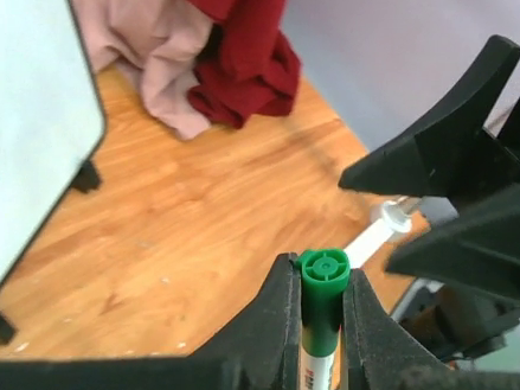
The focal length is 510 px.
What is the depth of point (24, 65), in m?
0.354
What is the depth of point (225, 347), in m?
0.082
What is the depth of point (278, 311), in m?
0.100
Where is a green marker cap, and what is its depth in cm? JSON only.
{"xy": [322, 263], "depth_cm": 12.5}
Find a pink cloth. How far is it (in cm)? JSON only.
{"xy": [145, 31], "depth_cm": 53.0}
